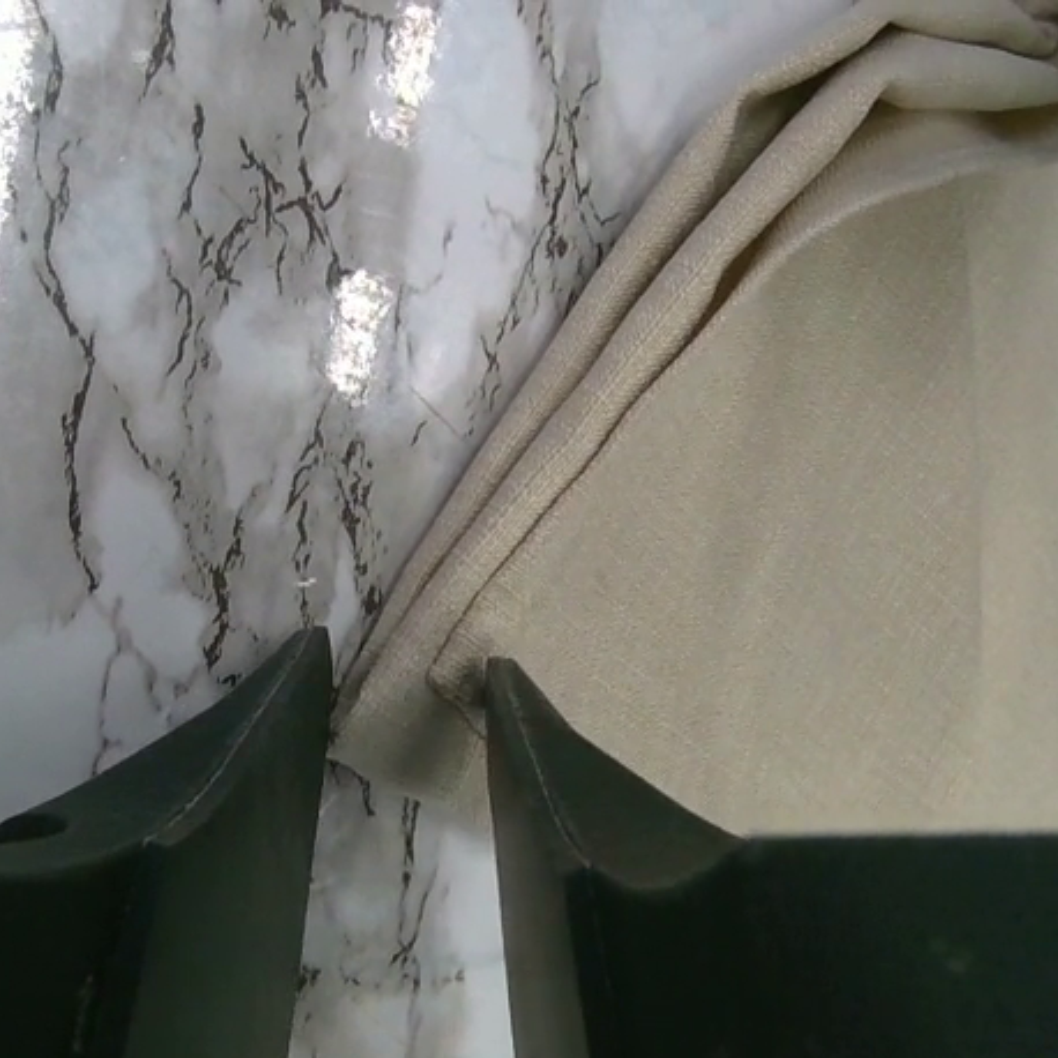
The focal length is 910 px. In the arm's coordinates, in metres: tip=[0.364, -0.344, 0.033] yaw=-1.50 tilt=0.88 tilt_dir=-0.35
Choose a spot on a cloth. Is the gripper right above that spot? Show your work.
Cloth: pixel (811, 520)
Going straight down, the gripper lands at: (390, 673)
Gap right in the picture ≈ 0.101 m
Gap up in the picture ≈ 0.023 m
Picture right, in the arm's axes = (cos(yaw), sin(yaw)) = (cos(-1.50), sin(-1.50)) = (0.071, -0.997)
Picture up, in the arm's axes = (-sin(yaw), cos(yaw)) = (0.997, 0.071)
Move = gap right · picture right + gap up · picture up = 0.101 · (0.071, -0.997) + 0.023 · (0.997, 0.071) = (0.030, -0.099) m
New position = tip + move = (0.364, -0.344) + (0.030, -0.099) = (0.394, -0.443) m
Length of the move = √(0.030² + (-0.099)²) = 0.103 m
Lined up (within 0.02 m)? 0.103 ≥ 0.02, so no
